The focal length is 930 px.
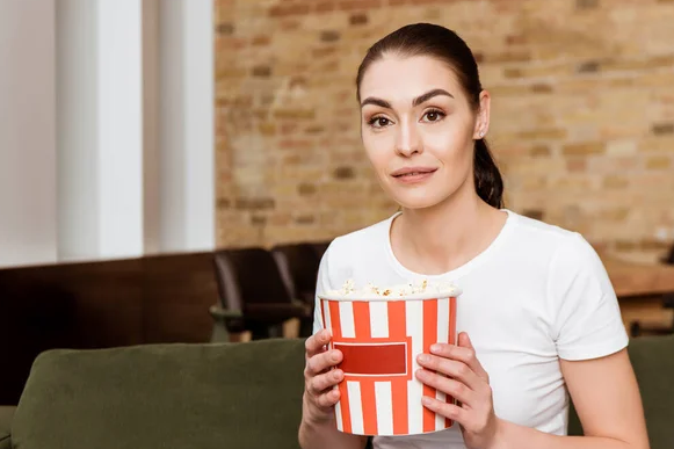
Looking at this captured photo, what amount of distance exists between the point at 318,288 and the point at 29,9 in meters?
1.98

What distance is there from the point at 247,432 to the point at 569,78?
454cm

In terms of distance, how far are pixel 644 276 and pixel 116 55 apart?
2318 millimetres

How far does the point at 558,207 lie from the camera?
563 cm

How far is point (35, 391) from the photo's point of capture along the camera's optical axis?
1.51 m

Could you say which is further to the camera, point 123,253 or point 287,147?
point 287,147

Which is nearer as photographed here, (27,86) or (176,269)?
(27,86)

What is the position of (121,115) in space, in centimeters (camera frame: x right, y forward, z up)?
(-87, 373, 44)

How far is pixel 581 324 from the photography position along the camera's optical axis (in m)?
1.24

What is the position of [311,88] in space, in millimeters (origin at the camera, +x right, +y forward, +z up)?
(-167, 6070, 888)

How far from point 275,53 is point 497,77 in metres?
1.48

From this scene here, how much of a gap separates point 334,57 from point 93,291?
315 cm

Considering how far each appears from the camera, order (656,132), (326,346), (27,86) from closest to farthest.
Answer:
(326,346) < (27,86) < (656,132)

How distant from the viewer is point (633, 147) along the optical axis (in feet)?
18.0

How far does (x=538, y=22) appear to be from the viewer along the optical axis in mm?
5627

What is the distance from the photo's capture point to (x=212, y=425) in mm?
1482

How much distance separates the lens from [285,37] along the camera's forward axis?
20.1 feet

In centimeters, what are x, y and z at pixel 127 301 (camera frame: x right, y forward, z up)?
(-82, 361, -30)

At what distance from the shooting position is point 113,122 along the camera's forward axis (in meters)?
3.71

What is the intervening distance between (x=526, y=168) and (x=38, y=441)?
459 cm

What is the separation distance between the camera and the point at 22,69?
300cm

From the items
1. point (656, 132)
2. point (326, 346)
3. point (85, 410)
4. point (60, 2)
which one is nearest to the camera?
point (326, 346)

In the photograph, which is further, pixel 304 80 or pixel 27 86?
pixel 304 80
